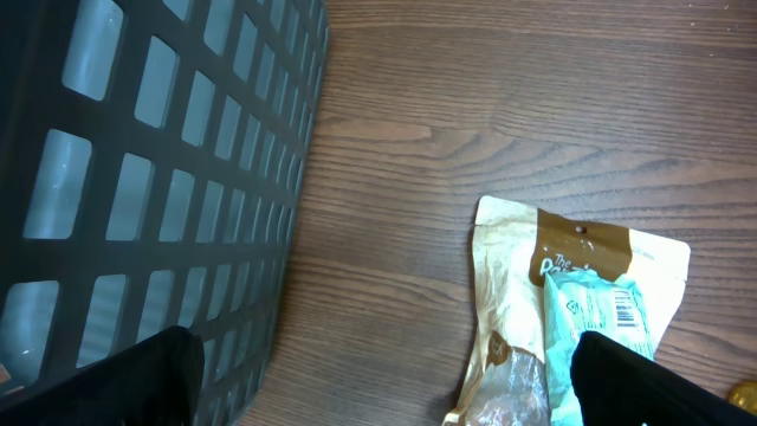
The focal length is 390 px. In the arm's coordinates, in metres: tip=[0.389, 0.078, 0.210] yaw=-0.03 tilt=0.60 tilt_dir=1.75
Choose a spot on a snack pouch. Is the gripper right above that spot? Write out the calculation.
Snack pouch: pixel (593, 303)
Spot straight below the gripper: (416, 290)
Error right in the picture ≈ 0.116 m
Error up in the picture ≈ -0.004 m
Picture right, in the arm's axes = (cos(yaw), sin(yaw)) = (cos(-0.03), sin(-0.03)) = (1.000, -0.030)
Picture up, in the arm's axes = (-sin(yaw), cos(yaw)) = (0.030, 1.000)
Move = error right · picture right + error up · picture up = 0.116 · (1.000, -0.030) + (-0.004) · (0.030, 1.000) = (0.116, -0.007) m
Target = tip + move = (0.389, 0.078) + (0.116, -0.007) = (0.505, 0.071) m
Distance to move = √(0.116² + (-0.007)²) = 0.116 m
Lined up (within 0.02 m)? 0.116 ≥ 0.02, so no
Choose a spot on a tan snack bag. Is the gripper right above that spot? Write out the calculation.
Tan snack bag: pixel (532, 243)
Spot straight below the gripper: (416, 290)
Error right in the picture ≈ 0.085 m
Error up in the picture ≈ 0.037 m
Picture right, in the arm's axes = (cos(yaw), sin(yaw)) = (cos(-0.03), sin(-0.03)) = (1.000, -0.030)
Picture up, in the arm's axes = (-sin(yaw), cos(yaw)) = (0.030, 1.000)
Move = error right · picture right + error up · picture up = 0.085 · (1.000, -0.030) + 0.037 · (0.030, 1.000) = (0.086, 0.034) m
Target = tip + move = (0.389, 0.078) + (0.086, 0.034) = (0.475, 0.112) m
Distance to move = √(0.086² + 0.034²) = 0.092 m
Lined up (within 0.02 m)? 0.092 ≥ 0.02, so no
